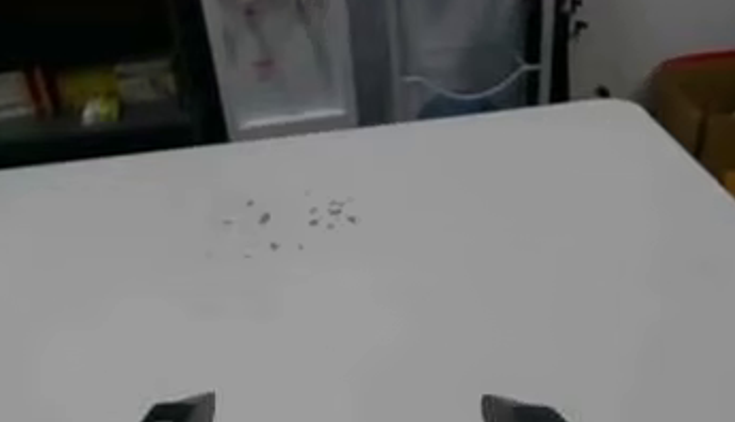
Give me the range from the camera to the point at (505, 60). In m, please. About 1.930 m
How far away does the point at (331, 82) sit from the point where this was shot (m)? About 1.564 m
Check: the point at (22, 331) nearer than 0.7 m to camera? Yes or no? Yes
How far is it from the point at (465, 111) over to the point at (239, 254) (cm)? About 131.2 cm
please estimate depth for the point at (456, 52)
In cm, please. About 192.5 cm
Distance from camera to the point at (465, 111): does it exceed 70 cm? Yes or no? Yes
